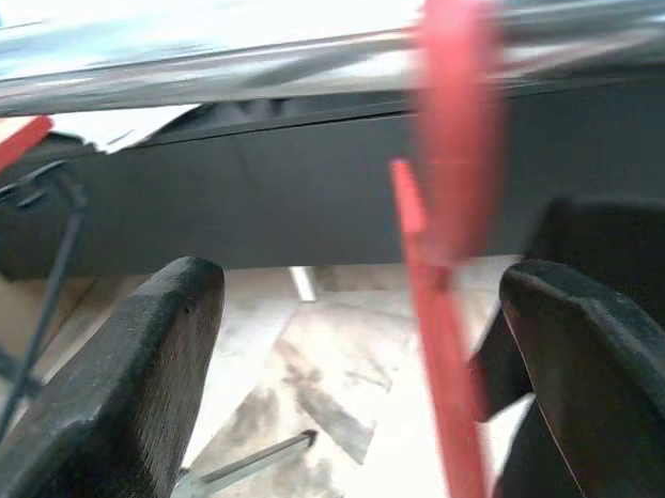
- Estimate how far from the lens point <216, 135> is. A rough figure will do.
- 77 cm
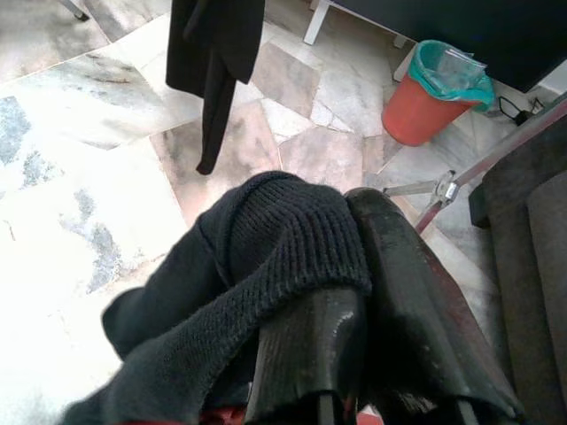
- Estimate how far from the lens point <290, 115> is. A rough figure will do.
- 115 cm
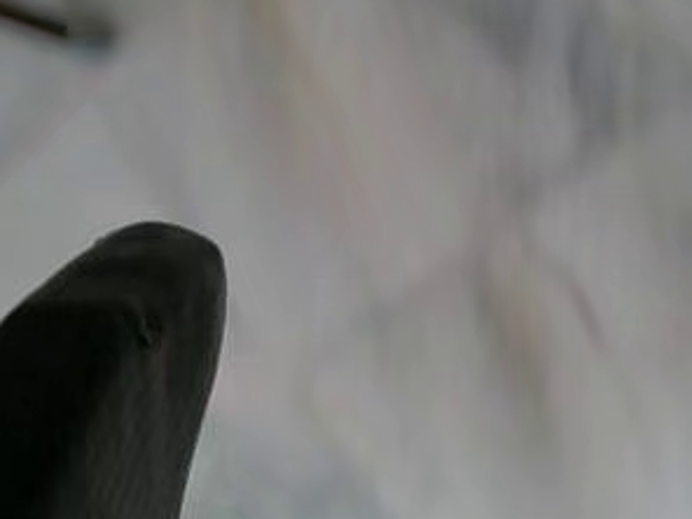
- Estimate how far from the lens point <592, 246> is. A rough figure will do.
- 62 cm
